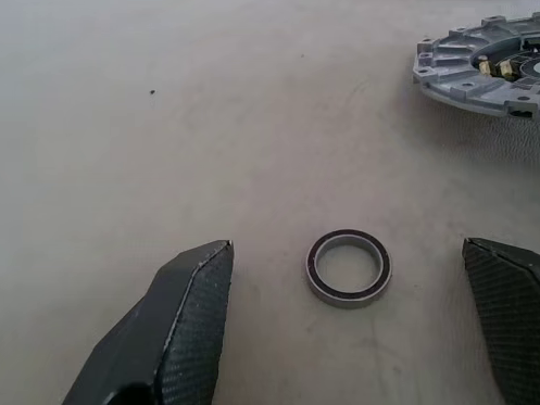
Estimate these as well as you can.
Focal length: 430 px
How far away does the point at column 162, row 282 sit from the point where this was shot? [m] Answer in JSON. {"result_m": 0.085}
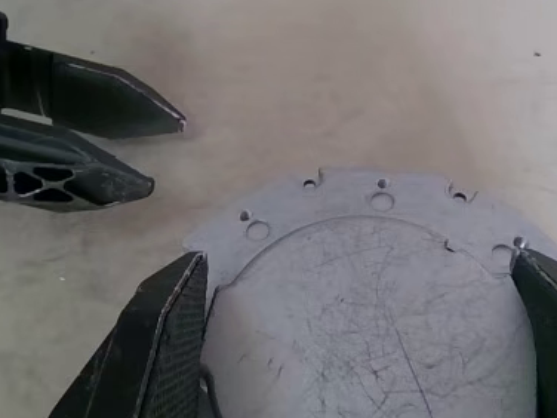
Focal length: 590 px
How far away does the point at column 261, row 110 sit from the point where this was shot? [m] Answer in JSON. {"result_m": 0.217}
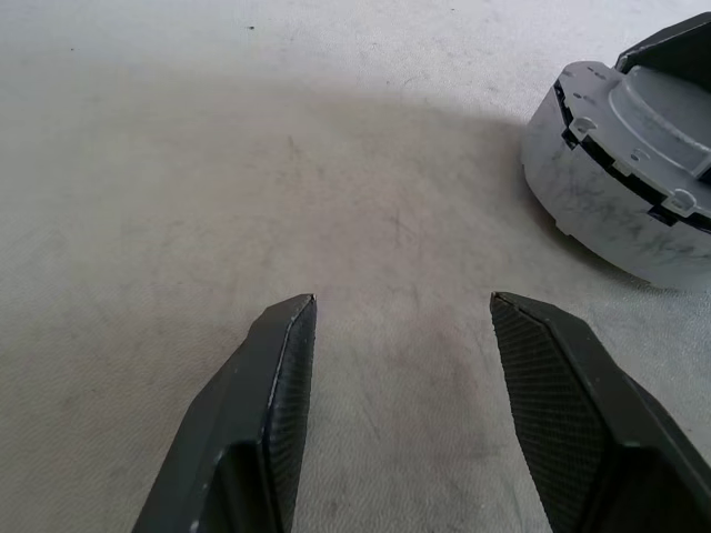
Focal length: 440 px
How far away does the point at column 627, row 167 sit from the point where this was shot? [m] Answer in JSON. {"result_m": 0.112}
